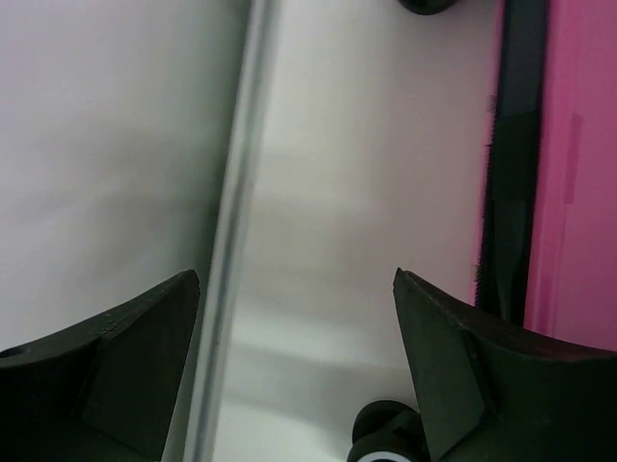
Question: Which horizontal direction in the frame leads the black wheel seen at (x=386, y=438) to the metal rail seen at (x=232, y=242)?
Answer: left

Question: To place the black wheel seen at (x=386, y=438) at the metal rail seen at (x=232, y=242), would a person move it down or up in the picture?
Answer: up

